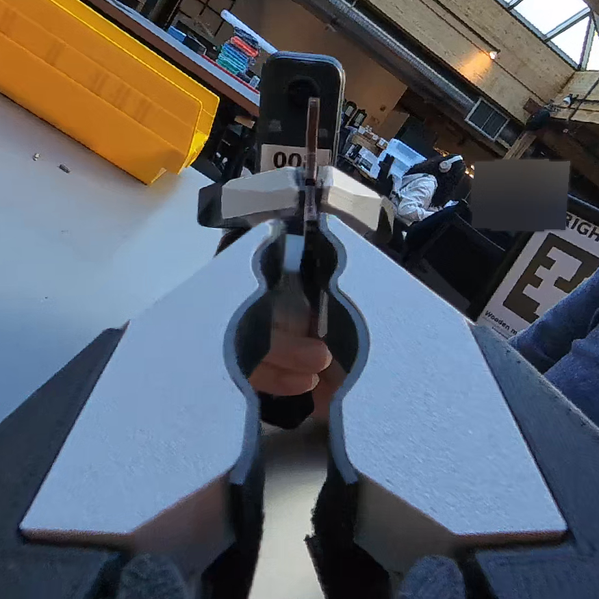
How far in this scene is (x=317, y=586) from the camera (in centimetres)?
23.2

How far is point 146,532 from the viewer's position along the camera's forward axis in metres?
0.066

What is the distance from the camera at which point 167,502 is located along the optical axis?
0.069 meters

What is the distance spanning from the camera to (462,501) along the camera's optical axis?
2.70 inches

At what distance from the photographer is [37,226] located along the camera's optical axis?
346 mm

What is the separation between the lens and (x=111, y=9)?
1593 millimetres

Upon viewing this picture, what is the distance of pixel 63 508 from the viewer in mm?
69

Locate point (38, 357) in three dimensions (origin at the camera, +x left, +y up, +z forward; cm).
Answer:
(11.4, -2.5, 24.4)

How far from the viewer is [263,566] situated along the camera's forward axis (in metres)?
0.224

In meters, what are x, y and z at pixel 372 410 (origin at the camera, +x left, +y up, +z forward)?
(-0.010, -0.016, 0.080)

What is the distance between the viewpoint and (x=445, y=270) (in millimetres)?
2626

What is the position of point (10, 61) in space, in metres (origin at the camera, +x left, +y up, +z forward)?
(0.270, 0.224, 0.507)
